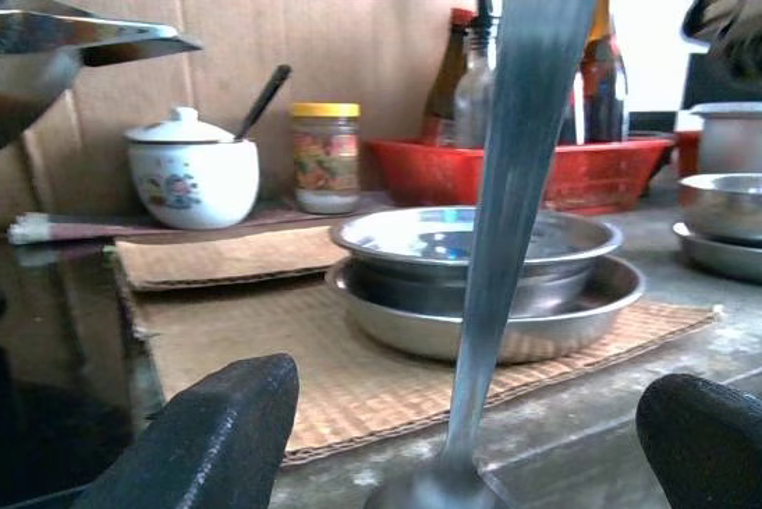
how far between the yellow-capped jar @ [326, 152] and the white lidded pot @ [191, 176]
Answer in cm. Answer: 15.1 cm
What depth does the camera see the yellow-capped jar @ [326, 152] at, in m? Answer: 0.622 m
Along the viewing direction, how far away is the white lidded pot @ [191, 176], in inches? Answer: 20.9 in
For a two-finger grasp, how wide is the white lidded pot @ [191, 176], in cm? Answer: 12.0 cm
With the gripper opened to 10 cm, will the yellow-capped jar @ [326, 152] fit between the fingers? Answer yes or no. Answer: yes
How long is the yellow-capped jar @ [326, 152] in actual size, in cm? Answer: 11.7 cm
